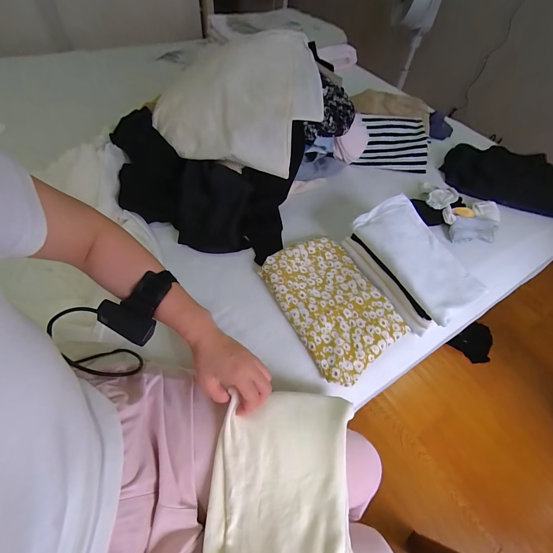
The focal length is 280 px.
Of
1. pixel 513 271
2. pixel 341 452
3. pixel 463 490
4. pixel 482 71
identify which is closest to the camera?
pixel 341 452

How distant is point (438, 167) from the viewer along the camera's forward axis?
34.65 inches

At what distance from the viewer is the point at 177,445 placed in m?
0.35

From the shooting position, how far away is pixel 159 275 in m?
0.38

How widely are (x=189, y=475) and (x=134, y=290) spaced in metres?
0.24

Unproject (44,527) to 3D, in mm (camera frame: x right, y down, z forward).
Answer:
(-164, 178, 198)

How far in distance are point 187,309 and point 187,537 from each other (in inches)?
10.25

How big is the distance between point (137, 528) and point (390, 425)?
2.706ft

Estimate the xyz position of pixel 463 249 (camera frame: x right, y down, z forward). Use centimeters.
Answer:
(45.2, -6.5, 67.6)

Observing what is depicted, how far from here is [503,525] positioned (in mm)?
788

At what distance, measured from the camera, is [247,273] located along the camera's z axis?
0.59 meters

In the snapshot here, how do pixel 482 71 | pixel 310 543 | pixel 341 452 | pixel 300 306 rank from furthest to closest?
pixel 482 71 → pixel 300 306 → pixel 341 452 → pixel 310 543

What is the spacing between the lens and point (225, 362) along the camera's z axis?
350 mm

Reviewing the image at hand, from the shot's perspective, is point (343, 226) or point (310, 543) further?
point (343, 226)

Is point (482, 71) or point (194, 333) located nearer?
point (194, 333)

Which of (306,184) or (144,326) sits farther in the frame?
(306,184)

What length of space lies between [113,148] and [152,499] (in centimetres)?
66.9

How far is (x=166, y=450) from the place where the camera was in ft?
1.14

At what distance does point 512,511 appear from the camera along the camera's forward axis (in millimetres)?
807

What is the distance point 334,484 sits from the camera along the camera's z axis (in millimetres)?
348

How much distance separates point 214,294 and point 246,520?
35.4 centimetres

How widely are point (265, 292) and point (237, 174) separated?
284mm

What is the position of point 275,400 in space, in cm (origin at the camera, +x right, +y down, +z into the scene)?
(-0.1, 17.6, 39.8)
